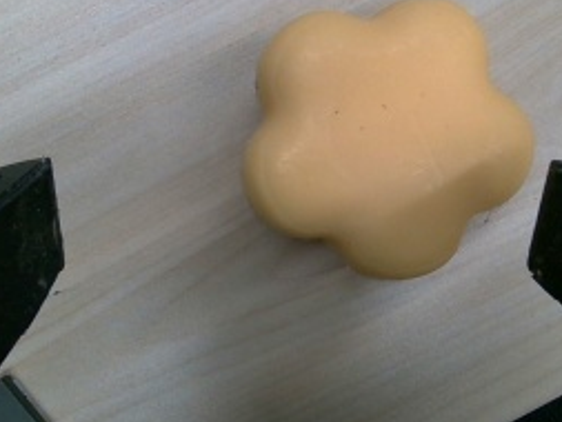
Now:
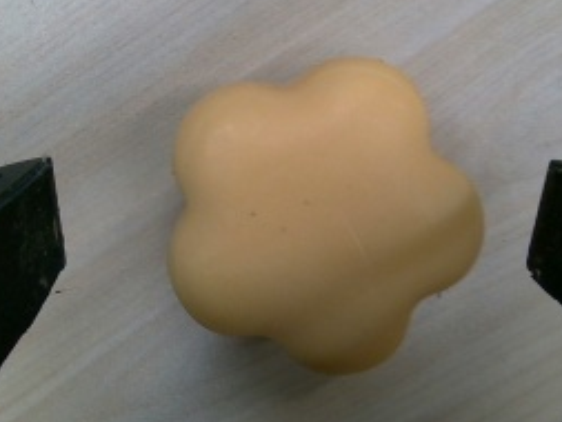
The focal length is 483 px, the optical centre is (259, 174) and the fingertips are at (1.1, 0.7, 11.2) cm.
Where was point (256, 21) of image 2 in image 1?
out of view
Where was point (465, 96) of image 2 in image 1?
[506, 64]
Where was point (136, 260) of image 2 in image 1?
[196, 188]
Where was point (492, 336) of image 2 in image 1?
[522, 288]
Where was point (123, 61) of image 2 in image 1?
[205, 6]
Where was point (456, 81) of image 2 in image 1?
[499, 50]
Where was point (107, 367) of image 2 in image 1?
[155, 292]
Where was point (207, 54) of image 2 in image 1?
[282, 7]
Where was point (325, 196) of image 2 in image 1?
[397, 109]
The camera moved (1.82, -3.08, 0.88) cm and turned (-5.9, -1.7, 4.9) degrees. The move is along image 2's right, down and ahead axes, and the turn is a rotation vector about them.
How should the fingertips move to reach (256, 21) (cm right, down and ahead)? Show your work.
Match in image 1: out of view, so can't triangulate
Depth by eye ≈ 11.8 cm
Right of the camera = (x − centre x) × depth ÷ focal length = (256 − 259) × 11.8 ÷ 483 = -0.1 cm
Down from the camera = (y − centre y) × depth ÷ focal length = (21 − 174) × 11.8 ÷ 483 = -3.7 cm
From the fingertips = (right, down, depth) − fingertips = (-0.1, -3.7, 11.8) − (1.1, 0.7, 11.2) = (-1.2, -4.4, 0.6) cm
Would closing now pinch that exact spot? no
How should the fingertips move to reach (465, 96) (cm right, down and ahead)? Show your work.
Match in image 1: (506, 64)
Lens distortion: small
With the camera's turn undone = (506, 64) rotated by (5.9, 1.7, -4.9) degrees = (520, -15)
Shift in y = -15 − 96 = -111 px
Pixels from centre = -15 − 174 = -189 px
Depth = (focal length × move down − pixels from centre × move ahead) ÷ shift = (483 × (-3.08) − (-189) × 0.88) ÷ (-111) = (-1487.64 − (-166.32)) ÷ (-111) = -1321.32 ÷ (-111) = 11.9 cm
Right of the camera = (x − centre x) × depth ÷ focal length = (465 − 259) × 11.9 ÷ 483 = 5.1 cm
Down from the camera = (y − centre y) × depth ÷ focal length = (96 − 174) × 11.9 ÷ 483 = -1.9 cm
From the fingertips = (right, down, depth) − fingertips = (5.1, -1.9, 11.9) − (1.1, 0.7, 11.2) = (4.0, -2.6, 0.7) cm
Would closing now pinch that exact spot? no
